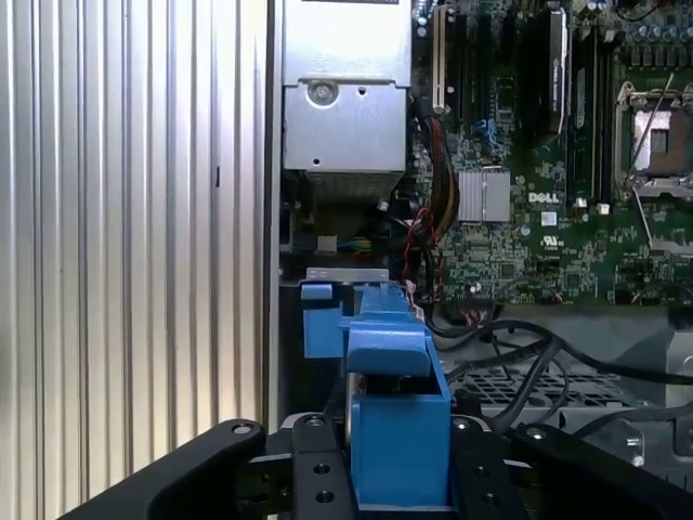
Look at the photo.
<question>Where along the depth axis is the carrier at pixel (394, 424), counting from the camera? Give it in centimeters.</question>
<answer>10.3</answer>
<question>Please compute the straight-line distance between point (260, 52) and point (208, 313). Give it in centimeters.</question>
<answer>23.9</answer>
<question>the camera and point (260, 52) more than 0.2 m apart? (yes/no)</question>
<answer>yes</answer>
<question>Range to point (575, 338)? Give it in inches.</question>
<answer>14.9</answer>
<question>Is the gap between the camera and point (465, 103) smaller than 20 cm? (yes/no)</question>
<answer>no</answer>
